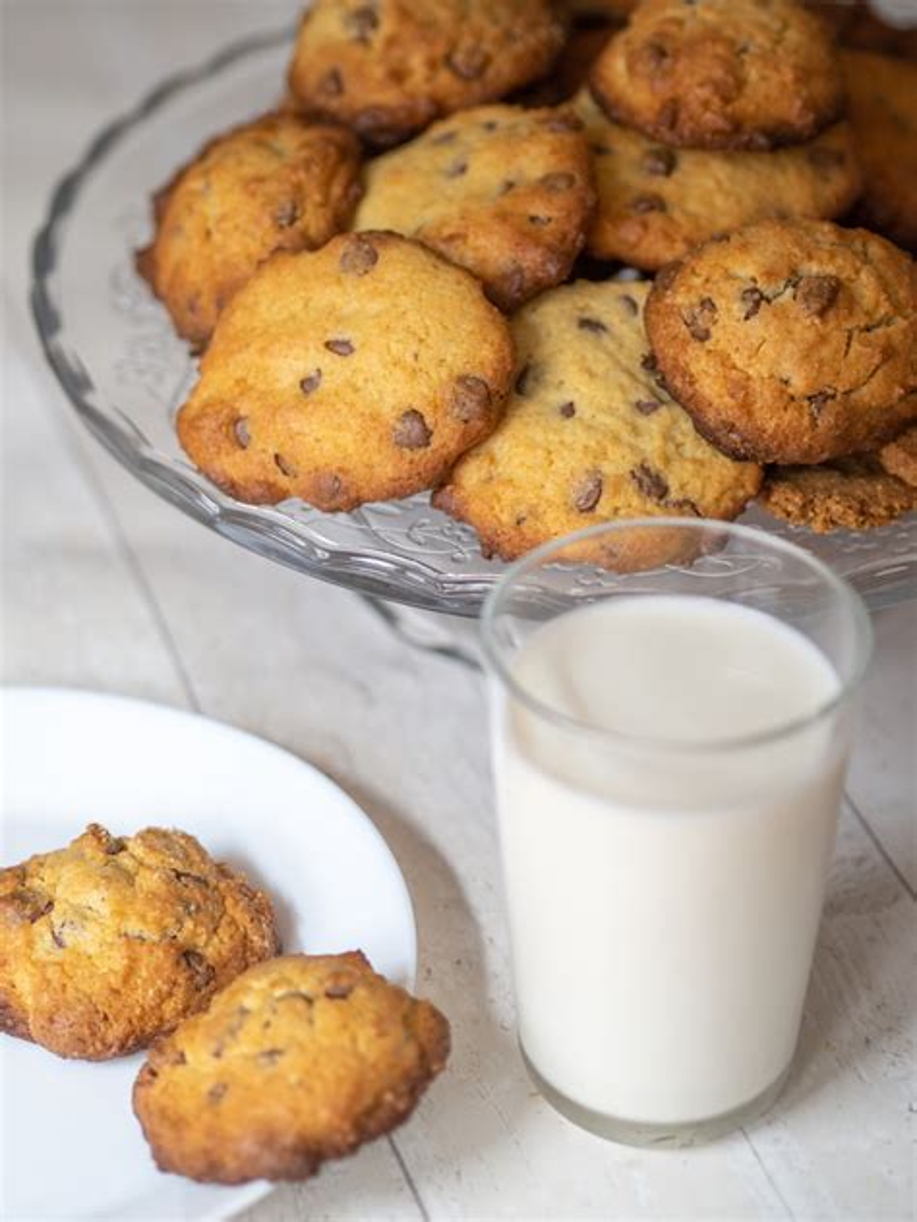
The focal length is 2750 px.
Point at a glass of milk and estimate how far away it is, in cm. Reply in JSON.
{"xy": [668, 814], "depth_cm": 49.8}
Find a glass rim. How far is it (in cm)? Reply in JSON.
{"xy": [658, 741], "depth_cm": 48.7}
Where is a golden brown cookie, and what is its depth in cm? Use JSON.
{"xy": [349, 376], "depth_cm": 61.5}
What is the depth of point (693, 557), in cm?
54.9
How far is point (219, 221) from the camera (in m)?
0.683
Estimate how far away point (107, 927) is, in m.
0.558
